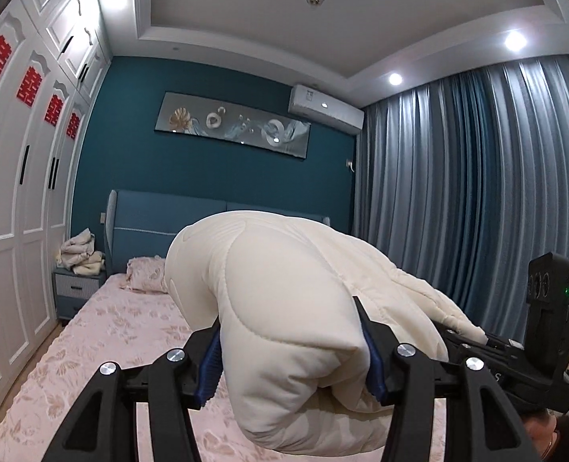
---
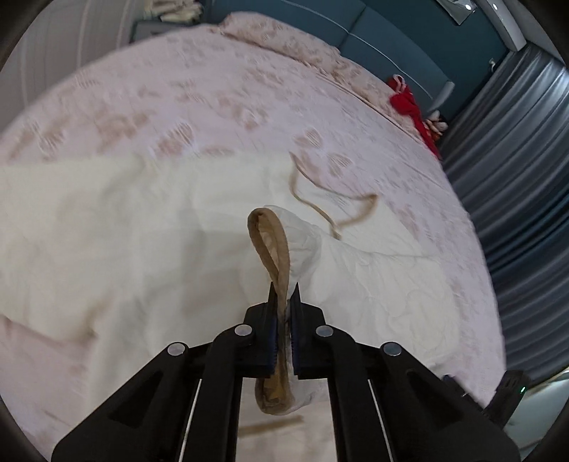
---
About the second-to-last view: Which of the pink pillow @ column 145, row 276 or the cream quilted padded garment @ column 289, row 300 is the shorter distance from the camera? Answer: The cream quilted padded garment.
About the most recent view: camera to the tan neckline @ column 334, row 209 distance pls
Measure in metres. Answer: Approx. 0.343 metres.
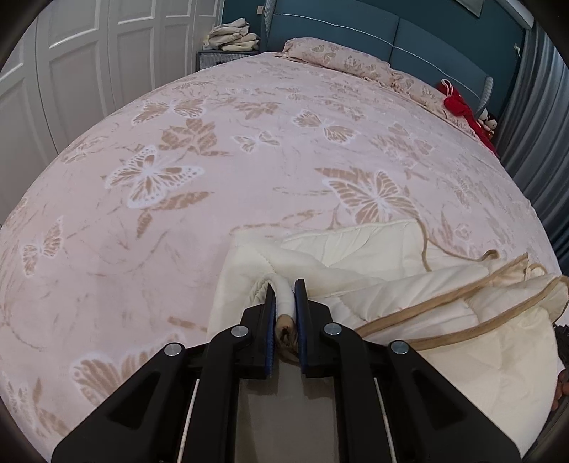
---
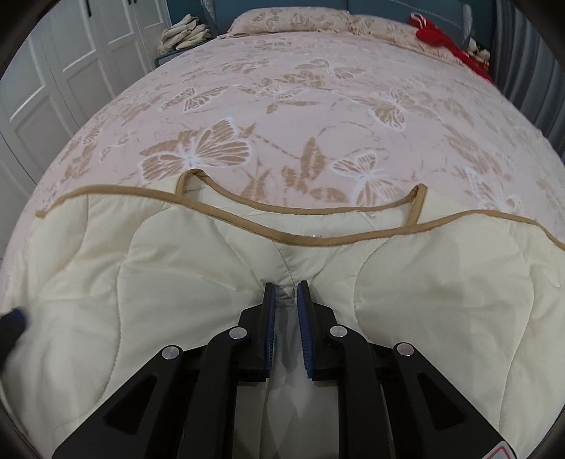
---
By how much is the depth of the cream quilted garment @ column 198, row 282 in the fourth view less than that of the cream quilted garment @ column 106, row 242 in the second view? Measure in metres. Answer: 0.028 metres.
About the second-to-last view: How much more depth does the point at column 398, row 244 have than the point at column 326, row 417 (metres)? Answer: Approx. 0.103 metres.
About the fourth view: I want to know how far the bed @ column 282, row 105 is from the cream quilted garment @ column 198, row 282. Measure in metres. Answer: Approx. 0.229 metres.
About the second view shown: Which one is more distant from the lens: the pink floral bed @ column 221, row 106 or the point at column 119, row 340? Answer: The pink floral bed @ column 221, row 106.
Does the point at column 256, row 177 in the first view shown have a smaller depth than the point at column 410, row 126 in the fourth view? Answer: No.
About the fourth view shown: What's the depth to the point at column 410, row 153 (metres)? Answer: Approx. 0.180 metres.
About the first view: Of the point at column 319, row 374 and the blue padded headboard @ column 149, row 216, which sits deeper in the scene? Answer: The blue padded headboard @ column 149, row 216.
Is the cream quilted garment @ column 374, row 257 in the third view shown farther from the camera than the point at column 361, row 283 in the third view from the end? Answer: No.
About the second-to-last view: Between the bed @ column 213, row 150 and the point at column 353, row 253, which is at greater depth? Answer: The bed @ column 213, row 150.
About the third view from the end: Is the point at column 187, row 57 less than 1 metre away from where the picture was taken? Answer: Yes.
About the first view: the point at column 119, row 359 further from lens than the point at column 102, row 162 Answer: No.
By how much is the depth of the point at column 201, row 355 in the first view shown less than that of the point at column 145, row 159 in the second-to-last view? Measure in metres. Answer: 0.141 metres.
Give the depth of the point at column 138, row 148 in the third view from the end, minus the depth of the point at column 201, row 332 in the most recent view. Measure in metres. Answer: 0.134 metres.
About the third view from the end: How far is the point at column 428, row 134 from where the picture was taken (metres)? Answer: Approx. 1.182 metres.
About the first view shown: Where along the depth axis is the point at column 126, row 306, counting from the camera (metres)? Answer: Approx. 1.001 metres.
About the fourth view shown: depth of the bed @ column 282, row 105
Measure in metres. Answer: Approx. 0.237 metres.
